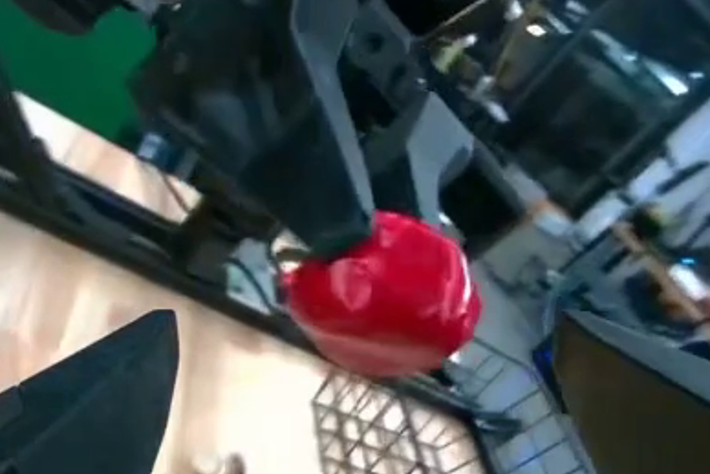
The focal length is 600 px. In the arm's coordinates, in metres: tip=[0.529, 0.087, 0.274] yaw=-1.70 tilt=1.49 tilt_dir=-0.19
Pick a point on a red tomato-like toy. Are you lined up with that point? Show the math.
Red tomato-like toy: pixel (387, 302)
Where the gripper would land if lowered straight down: (383, 343)
Gap right in the image ≈ -0.005 m
Gap up in the image ≈ -0.001 m
Image right, in the arm's axes = (cos(yaw), sin(yaw)) = (cos(-1.70), sin(-1.70)) = (-0.129, -0.992)
Image up, in the arm's axes = (-sin(yaw), cos(yaw)) = (0.992, -0.129)
Move = gap right · image right + gap up · image up = -0.005 · (-0.129, -0.992) + (-0.001) · (0.992, -0.129) = (0.000, 0.005) m
Target = tip + move = (0.529, 0.087) + (0.000, 0.005) = (0.529, 0.092) m
Length of the move = √(0.000² + 0.005²) = 0.005 m
Lined up (within 0.02 m)? 0.005 < 0.02, so yes
